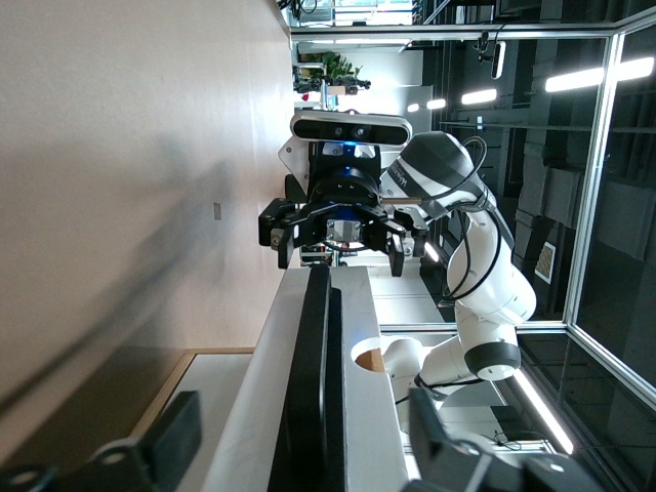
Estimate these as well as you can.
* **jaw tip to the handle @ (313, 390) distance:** 1 centimeter
